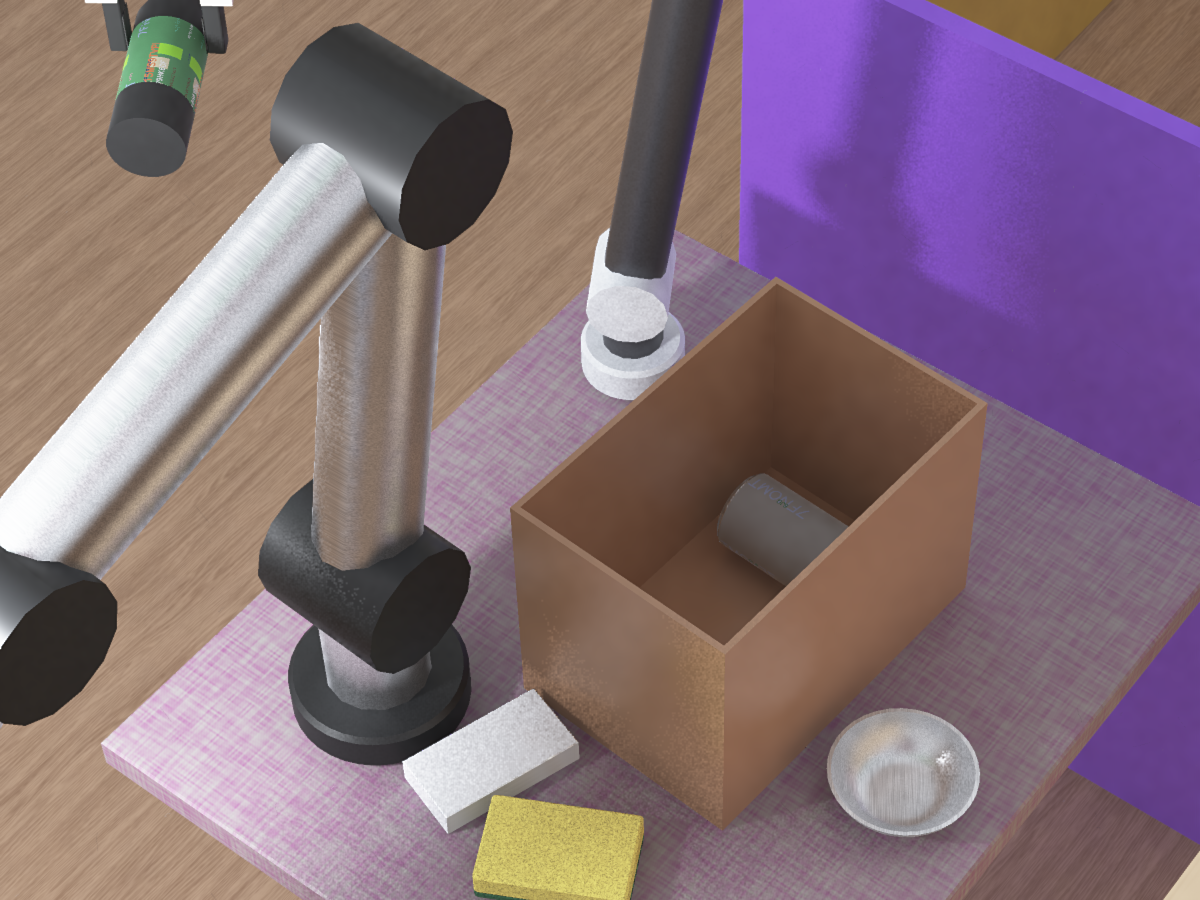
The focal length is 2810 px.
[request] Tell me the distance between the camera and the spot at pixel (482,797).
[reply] Approximately 2.08 m
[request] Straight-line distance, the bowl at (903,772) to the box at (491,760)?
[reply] Approximately 0.31 m
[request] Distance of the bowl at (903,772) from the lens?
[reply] Approximately 2.11 m
